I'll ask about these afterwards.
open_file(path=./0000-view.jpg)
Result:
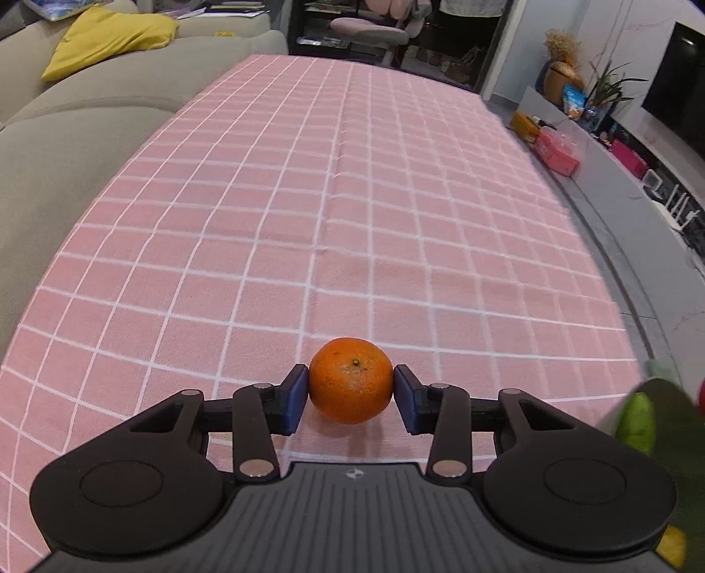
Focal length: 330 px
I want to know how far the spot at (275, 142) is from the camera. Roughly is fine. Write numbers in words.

thirty-five centimetres

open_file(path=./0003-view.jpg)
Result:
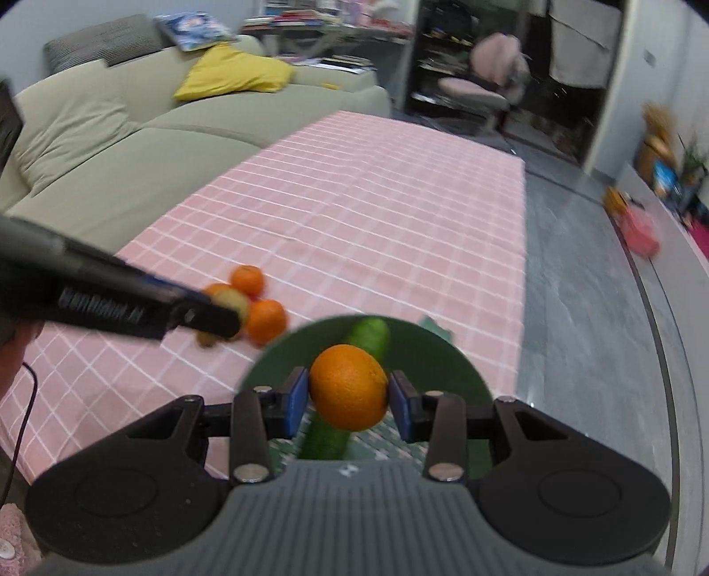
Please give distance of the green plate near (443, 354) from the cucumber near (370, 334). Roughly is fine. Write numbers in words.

six centimetres

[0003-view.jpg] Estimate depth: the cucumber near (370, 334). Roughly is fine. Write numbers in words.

twenty-six centimetres

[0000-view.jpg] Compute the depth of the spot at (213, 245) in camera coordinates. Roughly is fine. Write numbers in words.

twenty-four centimetres

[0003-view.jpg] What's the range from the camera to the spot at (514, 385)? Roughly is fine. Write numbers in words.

thirty-three centimetres

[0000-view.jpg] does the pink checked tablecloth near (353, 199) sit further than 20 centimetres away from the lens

yes

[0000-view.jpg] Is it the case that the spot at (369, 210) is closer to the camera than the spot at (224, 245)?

no

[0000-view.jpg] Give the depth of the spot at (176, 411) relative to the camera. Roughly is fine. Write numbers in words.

eight centimetres

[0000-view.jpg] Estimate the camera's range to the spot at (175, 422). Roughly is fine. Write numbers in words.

eight centimetres

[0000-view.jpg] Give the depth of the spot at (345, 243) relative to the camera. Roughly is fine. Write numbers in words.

twenty-seven centimetres

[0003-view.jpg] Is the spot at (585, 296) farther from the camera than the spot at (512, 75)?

no

